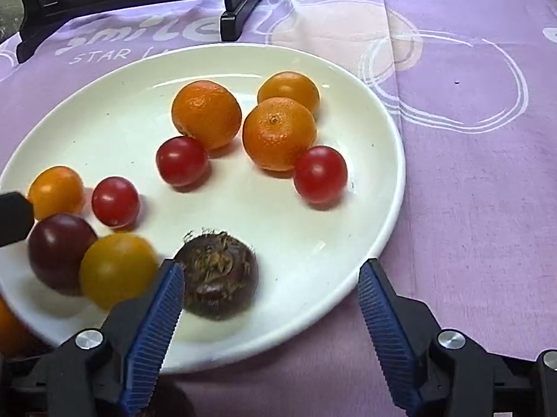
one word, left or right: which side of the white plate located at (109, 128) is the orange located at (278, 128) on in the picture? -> right
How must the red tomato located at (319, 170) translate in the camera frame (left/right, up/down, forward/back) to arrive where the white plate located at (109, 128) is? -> left by 0.153 m, then up by 0.033 m, then forward by 0.086 m
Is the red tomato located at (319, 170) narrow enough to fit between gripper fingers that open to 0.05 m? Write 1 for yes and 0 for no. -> 1
